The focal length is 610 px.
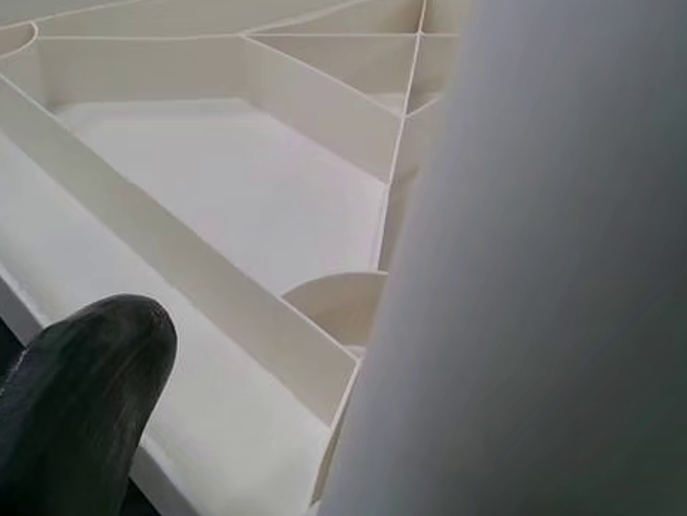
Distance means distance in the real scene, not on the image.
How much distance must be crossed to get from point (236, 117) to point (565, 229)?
0.207m

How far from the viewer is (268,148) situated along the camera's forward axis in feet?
0.749

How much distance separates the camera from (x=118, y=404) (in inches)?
2.86

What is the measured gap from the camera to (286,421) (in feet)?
0.449

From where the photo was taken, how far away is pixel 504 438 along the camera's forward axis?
6.5cm

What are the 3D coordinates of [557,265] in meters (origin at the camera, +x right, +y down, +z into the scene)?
(0.019, 0.001, 0.056)

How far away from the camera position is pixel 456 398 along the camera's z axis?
6.5 cm

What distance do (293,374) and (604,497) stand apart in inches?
3.33

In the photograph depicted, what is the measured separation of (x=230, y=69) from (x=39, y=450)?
214 mm

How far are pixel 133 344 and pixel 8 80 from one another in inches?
6.97

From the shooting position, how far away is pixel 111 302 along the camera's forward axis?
0.087 m

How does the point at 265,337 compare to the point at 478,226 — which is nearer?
the point at 478,226

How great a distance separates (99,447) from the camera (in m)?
0.067

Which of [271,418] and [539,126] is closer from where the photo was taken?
[539,126]

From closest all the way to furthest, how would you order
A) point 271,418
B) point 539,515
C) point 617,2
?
point 617,2, point 539,515, point 271,418

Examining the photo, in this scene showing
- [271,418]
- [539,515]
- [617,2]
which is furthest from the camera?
[271,418]

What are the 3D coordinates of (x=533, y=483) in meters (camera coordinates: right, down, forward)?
(0.020, 0.024, 0.066)

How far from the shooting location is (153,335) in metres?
0.086

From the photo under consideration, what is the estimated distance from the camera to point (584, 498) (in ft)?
0.215

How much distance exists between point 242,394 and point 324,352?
2.4 centimetres

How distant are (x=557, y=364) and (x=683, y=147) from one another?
0.87 inches

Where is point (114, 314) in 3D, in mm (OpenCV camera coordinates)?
(-32, 8, 82)

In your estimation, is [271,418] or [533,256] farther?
[271,418]
